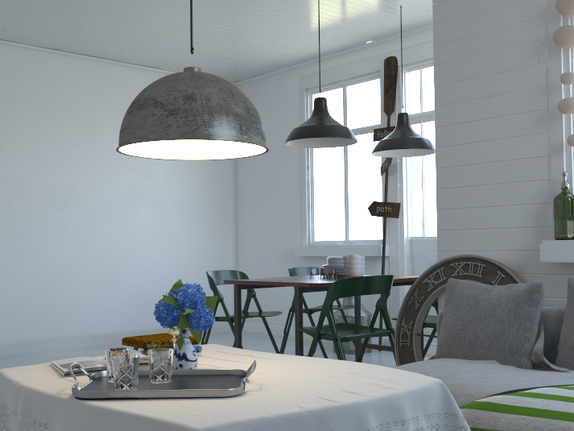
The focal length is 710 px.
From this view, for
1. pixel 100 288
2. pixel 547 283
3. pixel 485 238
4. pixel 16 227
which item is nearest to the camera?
pixel 547 283

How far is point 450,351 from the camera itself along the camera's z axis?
4.20 metres

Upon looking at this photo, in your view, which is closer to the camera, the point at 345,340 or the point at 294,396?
the point at 294,396

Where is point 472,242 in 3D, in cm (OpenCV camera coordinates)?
(127, 18, 491)

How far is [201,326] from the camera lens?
8.86 ft

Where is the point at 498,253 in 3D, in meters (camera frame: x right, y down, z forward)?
(1.40, 0.25, 4.76)

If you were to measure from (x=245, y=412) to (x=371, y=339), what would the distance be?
663cm

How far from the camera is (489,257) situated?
4817 mm

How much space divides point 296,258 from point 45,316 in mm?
3292

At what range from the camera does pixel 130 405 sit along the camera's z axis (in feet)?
7.27

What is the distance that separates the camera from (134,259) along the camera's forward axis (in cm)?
939

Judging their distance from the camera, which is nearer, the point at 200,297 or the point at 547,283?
the point at 200,297

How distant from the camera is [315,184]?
9468 mm

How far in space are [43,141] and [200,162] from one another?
2.33 metres

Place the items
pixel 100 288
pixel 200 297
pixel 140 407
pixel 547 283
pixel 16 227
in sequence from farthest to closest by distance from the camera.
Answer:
pixel 100 288, pixel 16 227, pixel 547 283, pixel 200 297, pixel 140 407

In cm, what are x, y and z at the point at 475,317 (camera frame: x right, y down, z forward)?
(109, 59, 414)

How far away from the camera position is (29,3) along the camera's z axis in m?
7.11

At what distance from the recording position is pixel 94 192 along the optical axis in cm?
904

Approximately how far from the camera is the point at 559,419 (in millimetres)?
3000

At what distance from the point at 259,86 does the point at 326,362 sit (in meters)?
7.66

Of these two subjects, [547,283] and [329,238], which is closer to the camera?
[547,283]

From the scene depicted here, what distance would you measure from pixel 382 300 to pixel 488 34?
2.08 metres

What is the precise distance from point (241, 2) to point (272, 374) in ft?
17.3
